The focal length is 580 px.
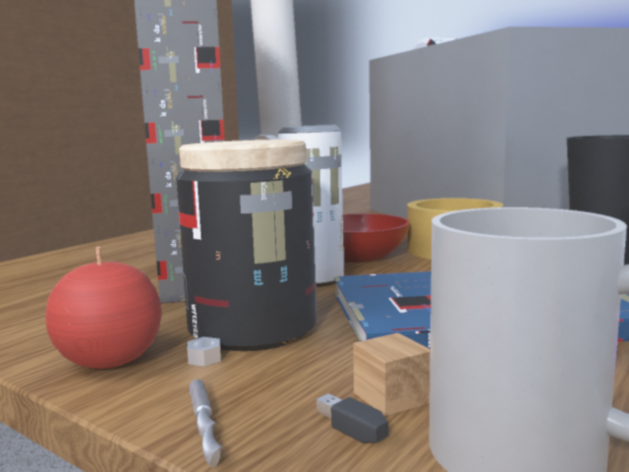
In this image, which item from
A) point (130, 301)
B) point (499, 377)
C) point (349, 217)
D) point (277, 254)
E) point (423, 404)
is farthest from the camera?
point (349, 217)

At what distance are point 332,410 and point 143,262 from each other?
15.11 inches

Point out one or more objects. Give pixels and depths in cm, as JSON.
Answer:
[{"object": "nut", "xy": [203, 351], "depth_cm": 33.4}, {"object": "jar", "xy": [248, 242], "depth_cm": 33.8}, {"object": "cup", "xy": [609, 178], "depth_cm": 50.6}]

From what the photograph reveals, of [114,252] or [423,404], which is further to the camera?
[114,252]

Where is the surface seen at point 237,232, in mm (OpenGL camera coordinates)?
(-45, 2, -337)

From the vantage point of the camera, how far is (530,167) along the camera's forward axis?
613mm

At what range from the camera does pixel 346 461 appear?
9.53 inches

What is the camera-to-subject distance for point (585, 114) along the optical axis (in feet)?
2.058

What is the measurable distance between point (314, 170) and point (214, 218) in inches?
5.87

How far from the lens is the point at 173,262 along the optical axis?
45.1 centimetres

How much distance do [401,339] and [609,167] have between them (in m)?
0.309

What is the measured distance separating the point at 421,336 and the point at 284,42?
44.5cm

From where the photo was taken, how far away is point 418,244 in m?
0.587

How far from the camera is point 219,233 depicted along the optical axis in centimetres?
33.9

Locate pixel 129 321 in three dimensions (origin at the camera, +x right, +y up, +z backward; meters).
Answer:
(-0.103, -0.047, -0.315)

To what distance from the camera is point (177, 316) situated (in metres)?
0.426

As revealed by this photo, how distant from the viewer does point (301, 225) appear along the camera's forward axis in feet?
1.167

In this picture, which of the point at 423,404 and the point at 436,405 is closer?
the point at 436,405
